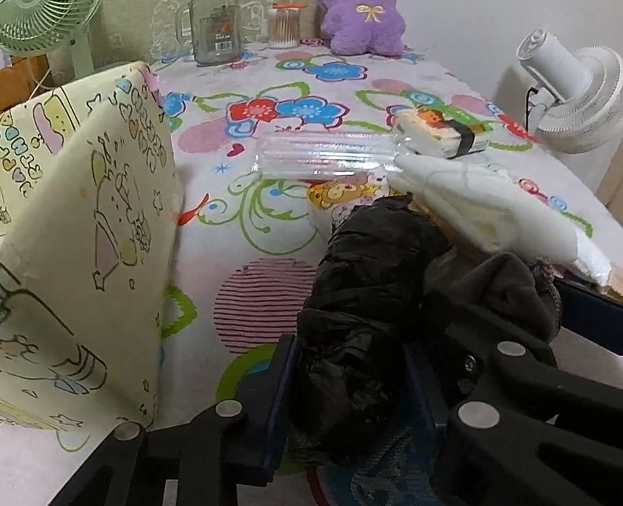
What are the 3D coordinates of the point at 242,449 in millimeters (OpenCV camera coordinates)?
(-16, 43, 65)

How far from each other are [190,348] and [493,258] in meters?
0.131

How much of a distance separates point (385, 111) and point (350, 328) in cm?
27.0

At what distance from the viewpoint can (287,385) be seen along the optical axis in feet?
0.298

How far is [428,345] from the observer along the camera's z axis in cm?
9.9

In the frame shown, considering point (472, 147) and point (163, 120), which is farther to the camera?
point (472, 147)

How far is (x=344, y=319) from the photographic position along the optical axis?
11.0cm

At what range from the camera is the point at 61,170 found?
0.079 meters

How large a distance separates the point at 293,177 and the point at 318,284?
116 mm

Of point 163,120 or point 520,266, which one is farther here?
point 163,120

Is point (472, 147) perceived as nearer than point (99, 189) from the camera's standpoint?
No

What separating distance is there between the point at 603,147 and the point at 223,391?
51.26 inches

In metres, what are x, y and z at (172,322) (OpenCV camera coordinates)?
(-0.069, 0.034, 0.158)

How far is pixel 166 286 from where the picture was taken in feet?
0.549

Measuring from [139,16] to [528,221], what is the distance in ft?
2.272

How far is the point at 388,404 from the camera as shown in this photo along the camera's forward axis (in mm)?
97

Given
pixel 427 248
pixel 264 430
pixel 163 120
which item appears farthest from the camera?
pixel 163 120

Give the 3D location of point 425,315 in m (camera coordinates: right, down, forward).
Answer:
(0.037, 0.020, 0.106)

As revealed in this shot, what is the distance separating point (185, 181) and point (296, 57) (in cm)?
33.8

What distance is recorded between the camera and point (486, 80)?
67.4 cm

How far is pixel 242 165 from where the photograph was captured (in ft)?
0.816

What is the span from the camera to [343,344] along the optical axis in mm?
103

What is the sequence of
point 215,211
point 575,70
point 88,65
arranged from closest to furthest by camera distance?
point 215,211
point 88,65
point 575,70
